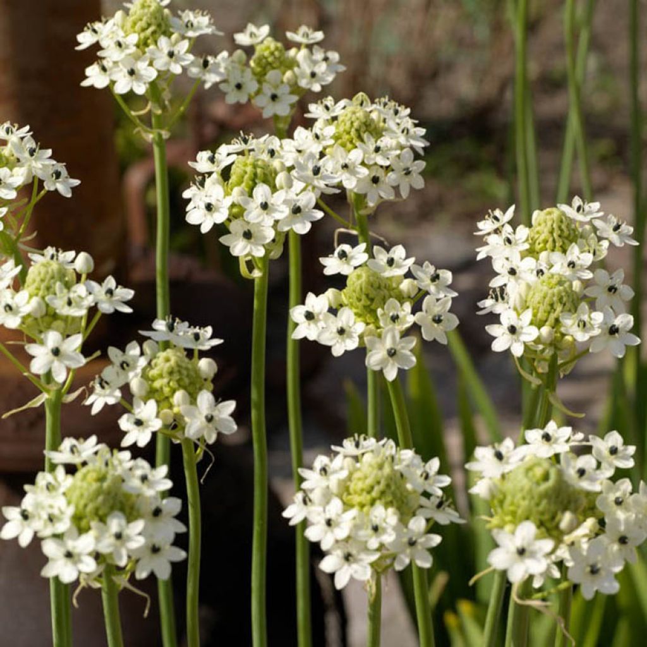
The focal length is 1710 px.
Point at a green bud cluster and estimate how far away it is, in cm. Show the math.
Pixel: (539, 499)
Edge pixels: (492, 496), (594, 504)
Size in the image = √((594 − 492)² + (504 − 496)²) = 102 px
Real size ≈ 4.6 cm
Depth = focal length × real size / size in the image = 1710 × 4.6 / 102 = 77.1 cm
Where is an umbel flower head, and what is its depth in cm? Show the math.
Pixel: (371, 508)
Edge pixels: (284, 513), (449, 504)
Size in the image = √((449 − 284)² + (513 − 504)²) = 165 px
Real size ≈ 7.6 cm
Depth = focal length × real size / size in the image = 1710 × 7.6 / 165 = 78.8 cm
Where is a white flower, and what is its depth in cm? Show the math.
Pixel: (520, 551)
Edge pixels: (488, 555), (551, 549)
Size in the image = √((551 − 488)² + (555 − 549)²) = 63 px
Real size ≈ 2.8 cm
Depth = focal length × real size / size in the image = 1710 × 2.8 / 63 = 76.0 cm
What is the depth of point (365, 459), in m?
0.793
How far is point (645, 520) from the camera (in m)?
0.798
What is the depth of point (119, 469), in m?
0.764
